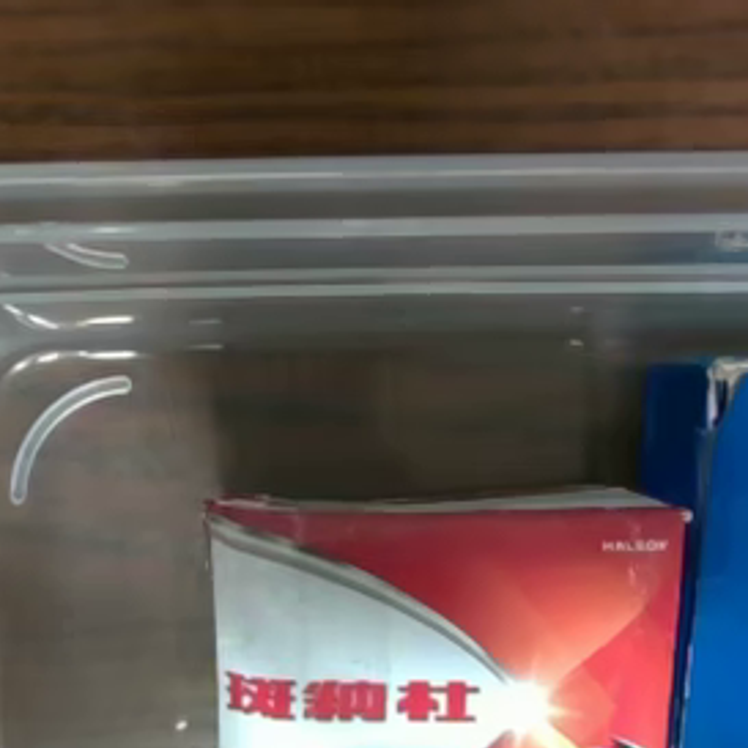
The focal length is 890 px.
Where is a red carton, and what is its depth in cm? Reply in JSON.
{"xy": [445, 631], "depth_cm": 12.3}
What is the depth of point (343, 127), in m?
0.16
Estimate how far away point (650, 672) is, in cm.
12.4
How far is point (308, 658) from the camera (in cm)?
12.4
